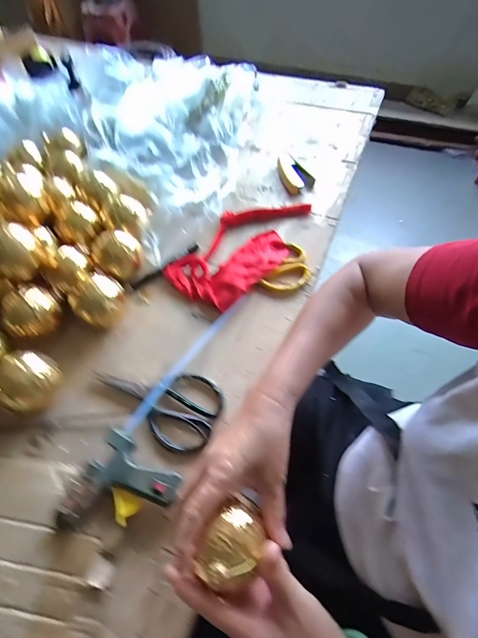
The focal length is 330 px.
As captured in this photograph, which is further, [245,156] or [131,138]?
[245,156]

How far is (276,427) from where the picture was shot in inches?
12.41

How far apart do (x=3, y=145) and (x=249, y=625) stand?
957 millimetres

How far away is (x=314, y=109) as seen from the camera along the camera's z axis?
2.557ft

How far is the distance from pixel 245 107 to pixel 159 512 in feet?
2.603

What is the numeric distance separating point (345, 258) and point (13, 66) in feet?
4.684

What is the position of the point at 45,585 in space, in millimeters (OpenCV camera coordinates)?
(-205, 281, 348)

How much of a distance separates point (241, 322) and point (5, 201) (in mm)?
403

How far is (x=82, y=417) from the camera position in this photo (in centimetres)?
43.7

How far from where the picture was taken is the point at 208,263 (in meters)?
0.557

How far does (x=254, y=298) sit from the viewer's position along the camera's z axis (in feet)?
1.712

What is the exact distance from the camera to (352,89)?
839 millimetres

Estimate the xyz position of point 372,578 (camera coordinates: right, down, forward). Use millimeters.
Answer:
(134, 260, 340)

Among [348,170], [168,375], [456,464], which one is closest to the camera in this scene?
[456,464]

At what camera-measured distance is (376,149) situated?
1.936 m

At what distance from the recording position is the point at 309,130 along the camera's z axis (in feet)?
2.398

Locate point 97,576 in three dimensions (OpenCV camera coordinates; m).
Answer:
(-0.149, 0.270, 0.348)

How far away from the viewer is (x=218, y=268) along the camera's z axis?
0.554 meters

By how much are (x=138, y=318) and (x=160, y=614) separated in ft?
1.176

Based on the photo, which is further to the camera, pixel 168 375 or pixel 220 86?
pixel 220 86

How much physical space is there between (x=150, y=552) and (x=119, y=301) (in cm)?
31.4

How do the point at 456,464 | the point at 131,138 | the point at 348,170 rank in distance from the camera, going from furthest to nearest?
the point at 348,170
the point at 131,138
the point at 456,464
